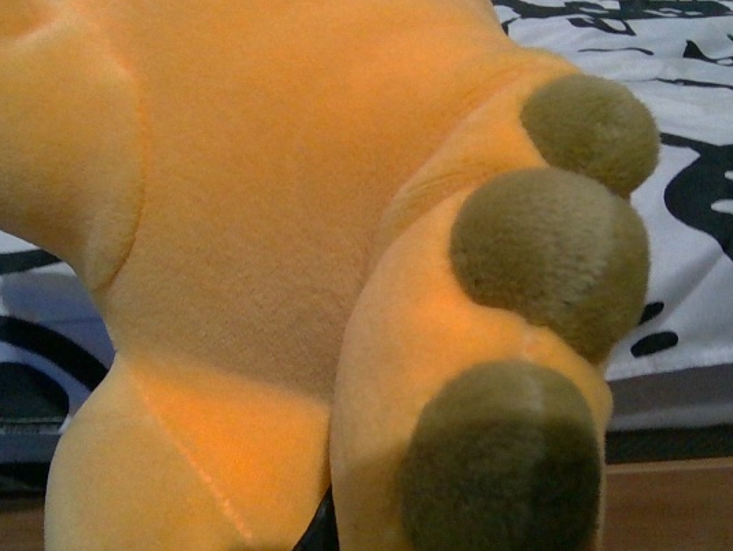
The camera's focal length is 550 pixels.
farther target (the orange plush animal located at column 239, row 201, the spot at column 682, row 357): spot at column 682, row 357
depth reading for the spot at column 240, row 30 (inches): 3.7
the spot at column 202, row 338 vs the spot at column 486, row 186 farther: spot at column 202, row 338
